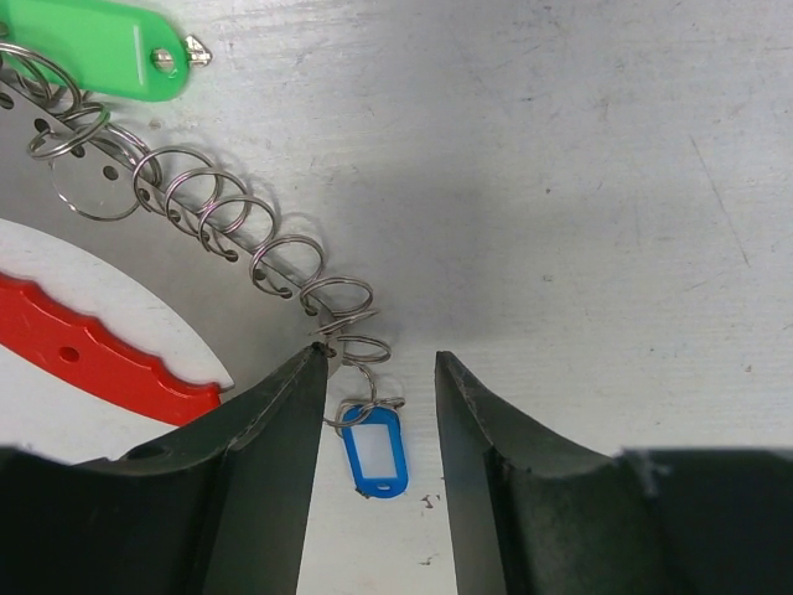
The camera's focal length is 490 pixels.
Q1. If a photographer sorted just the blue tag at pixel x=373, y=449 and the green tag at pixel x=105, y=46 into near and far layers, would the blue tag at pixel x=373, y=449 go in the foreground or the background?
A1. The background

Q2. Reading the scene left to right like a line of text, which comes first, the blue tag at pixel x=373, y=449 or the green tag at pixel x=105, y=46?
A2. The green tag

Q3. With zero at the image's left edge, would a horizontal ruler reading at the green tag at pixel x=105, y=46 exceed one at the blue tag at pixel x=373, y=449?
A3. No

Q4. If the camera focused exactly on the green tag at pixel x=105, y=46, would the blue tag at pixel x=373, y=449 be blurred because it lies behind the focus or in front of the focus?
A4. Behind the focus

